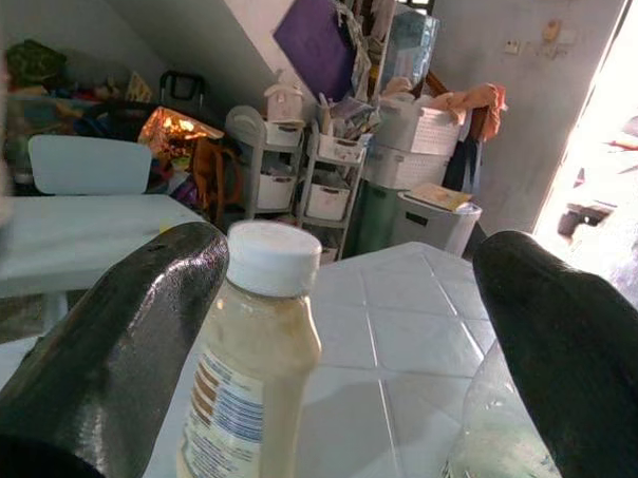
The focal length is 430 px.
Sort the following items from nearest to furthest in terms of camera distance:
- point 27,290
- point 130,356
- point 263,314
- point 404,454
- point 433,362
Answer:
1. point 130,356
2. point 263,314
3. point 404,454
4. point 433,362
5. point 27,290

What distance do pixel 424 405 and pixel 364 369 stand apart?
5.2cm

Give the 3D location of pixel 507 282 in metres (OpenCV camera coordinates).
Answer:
(0.039, 0.009, 0.088)

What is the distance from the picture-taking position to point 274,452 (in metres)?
0.188

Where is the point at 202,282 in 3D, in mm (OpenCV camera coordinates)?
(-24, 9, 87)

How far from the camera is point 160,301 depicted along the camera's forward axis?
2.73 inches

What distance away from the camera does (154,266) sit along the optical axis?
0.239 feet

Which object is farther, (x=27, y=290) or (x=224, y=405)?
(x=27, y=290)

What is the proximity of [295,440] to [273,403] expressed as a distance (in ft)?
0.121

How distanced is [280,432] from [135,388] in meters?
0.138

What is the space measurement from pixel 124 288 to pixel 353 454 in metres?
0.237

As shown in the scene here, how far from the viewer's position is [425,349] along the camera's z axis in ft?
1.307

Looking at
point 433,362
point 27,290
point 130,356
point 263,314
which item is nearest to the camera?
point 130,356

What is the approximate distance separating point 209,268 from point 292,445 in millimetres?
140

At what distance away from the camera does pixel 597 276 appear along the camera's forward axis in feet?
0.248

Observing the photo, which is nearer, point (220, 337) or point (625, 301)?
point (625, 301)

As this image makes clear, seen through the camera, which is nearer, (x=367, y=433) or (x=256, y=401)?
(x=256, y=401)

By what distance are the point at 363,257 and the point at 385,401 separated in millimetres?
287

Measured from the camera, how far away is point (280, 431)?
7.25 inches

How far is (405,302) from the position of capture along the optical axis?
18.97 inches

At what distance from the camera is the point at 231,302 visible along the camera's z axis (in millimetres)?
171

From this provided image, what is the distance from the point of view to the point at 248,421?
0.574 feet

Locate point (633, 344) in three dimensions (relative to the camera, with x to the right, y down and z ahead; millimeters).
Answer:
(45, 15, 63)
